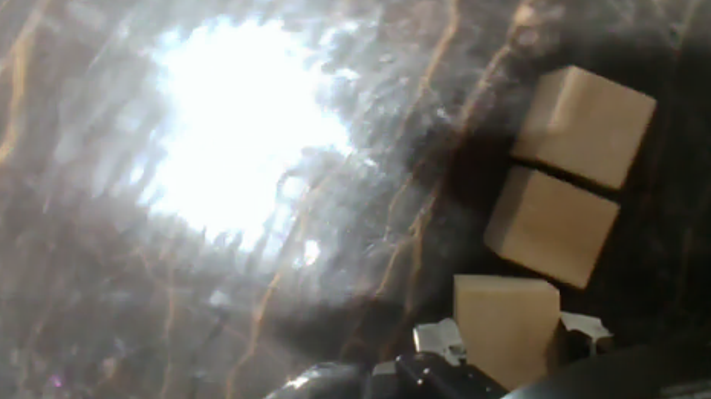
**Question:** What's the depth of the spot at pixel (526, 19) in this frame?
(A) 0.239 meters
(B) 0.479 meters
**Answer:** A

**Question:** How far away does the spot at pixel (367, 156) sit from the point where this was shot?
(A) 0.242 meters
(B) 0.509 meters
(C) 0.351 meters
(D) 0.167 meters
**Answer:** A

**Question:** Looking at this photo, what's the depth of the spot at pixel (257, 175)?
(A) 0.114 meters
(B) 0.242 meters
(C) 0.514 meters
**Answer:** B

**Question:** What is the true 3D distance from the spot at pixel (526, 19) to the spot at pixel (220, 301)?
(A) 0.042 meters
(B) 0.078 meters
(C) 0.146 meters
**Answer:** C

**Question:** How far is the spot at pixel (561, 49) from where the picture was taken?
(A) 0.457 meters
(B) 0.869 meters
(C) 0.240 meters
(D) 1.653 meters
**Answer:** C

